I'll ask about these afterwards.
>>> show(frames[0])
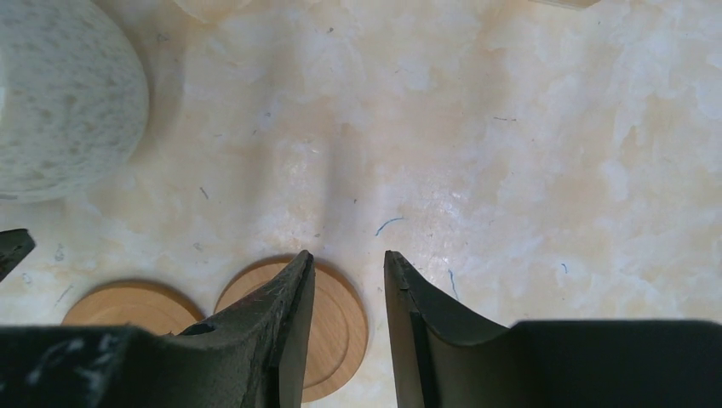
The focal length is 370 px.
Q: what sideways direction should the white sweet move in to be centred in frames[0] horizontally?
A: Right.
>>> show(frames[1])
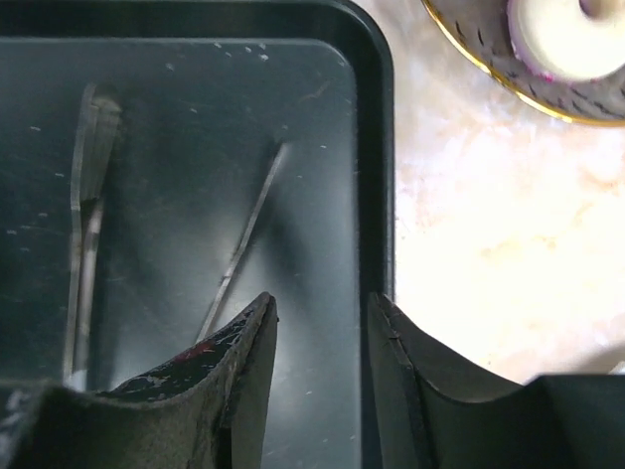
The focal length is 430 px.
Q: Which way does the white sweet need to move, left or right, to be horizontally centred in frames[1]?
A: Left.
